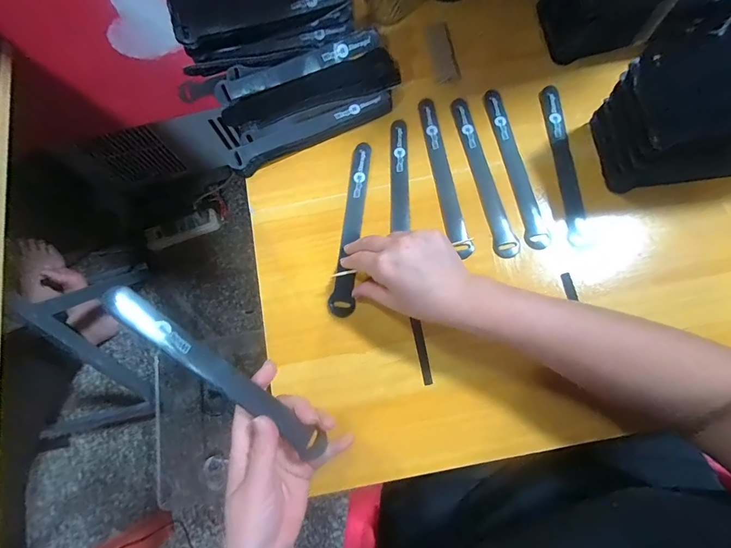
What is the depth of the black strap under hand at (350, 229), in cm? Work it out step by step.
Edges: (357, 145), (340, 318)
True size ≈ 19.3 cm
Size in pixels = √((357 - 340)² + (318 - 145)²) = 174 px
Focal length ≈ 360 px
Distance from the camera = focal length · true size / size in pixels = 360 · 19.3 / 174 = 39.9 cm
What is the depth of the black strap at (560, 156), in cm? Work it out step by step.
Edges: (548, 85), (581, 246)
True size ≈ 17.9 cm
Size in pixels = √((581 - 548)² + (246 - 85)²) = 164 px
Distance from the camera = focal length · true size / size in pixels = 360 · 17.9 / 164 = 39.3 cm
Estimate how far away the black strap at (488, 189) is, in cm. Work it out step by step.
Edges: (457, 98), (510, 257)
True size ≈ 18.6 cm
Size in pixels = √((510 - 457)² + (257 - 98)²) = 168 px
Distance from the camera = focal length · true size / size in pixels = 360 · 18.6 / 168 = 39.9 cm
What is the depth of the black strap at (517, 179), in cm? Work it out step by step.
Edges: (485, 92), (542, 249)
True size ≈ 18.5 cm
Size in pixels = √((542 - 485)² + (249 - 92)²) = 167 px
Distance from the camera = focal length · true size / size in pixels = 360 · 18.5 / 167 = 39.9 cm
